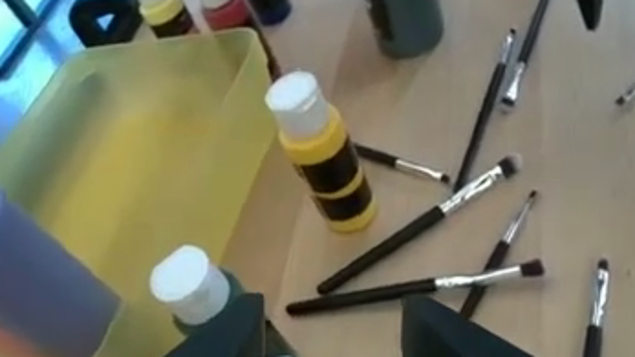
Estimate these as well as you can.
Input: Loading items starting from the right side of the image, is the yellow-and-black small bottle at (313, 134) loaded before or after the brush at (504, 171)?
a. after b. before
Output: a
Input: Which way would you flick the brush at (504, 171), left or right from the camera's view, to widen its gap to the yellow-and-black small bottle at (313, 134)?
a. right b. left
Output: a
